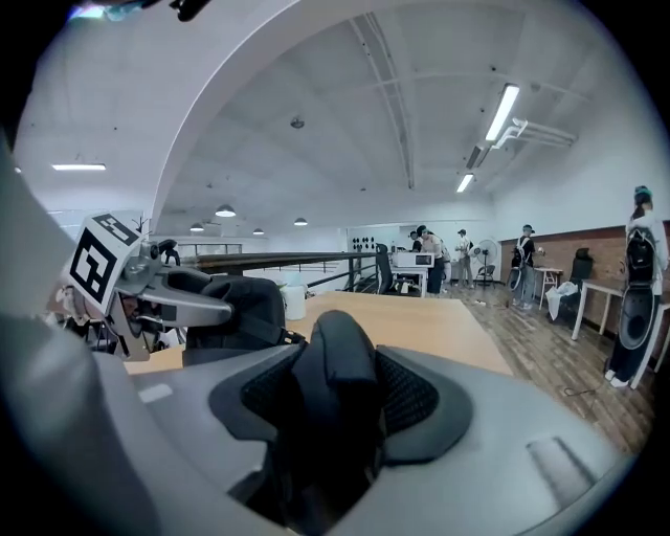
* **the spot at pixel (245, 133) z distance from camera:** 2.4 m
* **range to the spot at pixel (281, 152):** 3.2 m
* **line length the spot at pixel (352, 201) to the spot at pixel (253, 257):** 5.5 m
